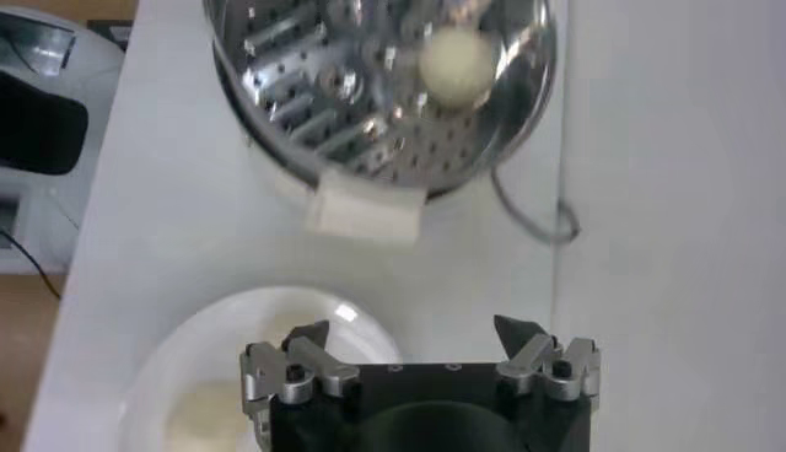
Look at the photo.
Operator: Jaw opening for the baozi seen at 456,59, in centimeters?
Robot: Maybe 6.9 centimeters.
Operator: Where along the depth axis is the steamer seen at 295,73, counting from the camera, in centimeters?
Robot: Roughly 36.1 centimeters from the viewpoint.
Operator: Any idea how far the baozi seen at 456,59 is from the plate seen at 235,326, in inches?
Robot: About 14.0 inches, straight-line.
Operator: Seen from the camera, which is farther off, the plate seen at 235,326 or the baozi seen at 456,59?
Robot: The plate is further away.
